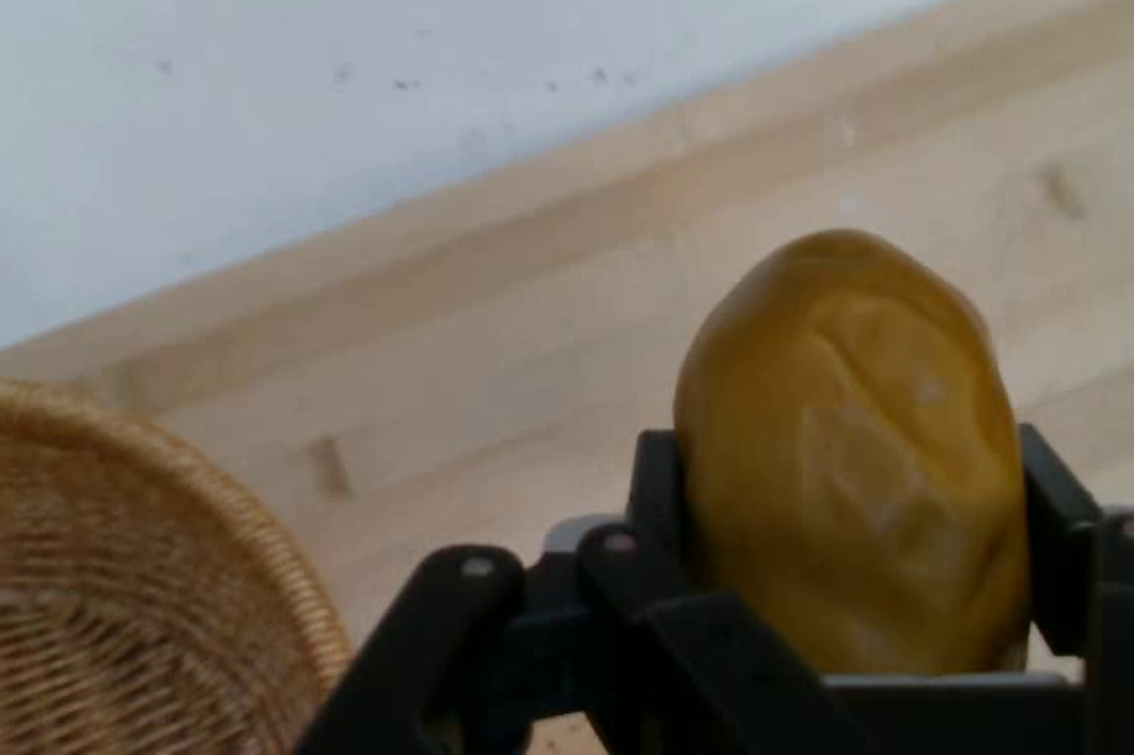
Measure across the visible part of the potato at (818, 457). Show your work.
True size: about 4.4 cm
Opposite edges: (684, 469), (1018, 441)
Apparent size = sqrt((1018 - 684)^2 + (469 - 441)^2) = 335 px
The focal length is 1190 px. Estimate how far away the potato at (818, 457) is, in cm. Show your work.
Depth = focal length * true size / apparent size = 1190 * 4.4 / 335 = 15.6 cm
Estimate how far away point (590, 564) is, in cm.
13.2
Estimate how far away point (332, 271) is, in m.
0.41
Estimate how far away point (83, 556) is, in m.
0.35
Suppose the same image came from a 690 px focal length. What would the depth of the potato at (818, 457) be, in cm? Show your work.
Depth = focal length * true size / apparent size = 690 * 4.4 / 335 = 9.1 cm
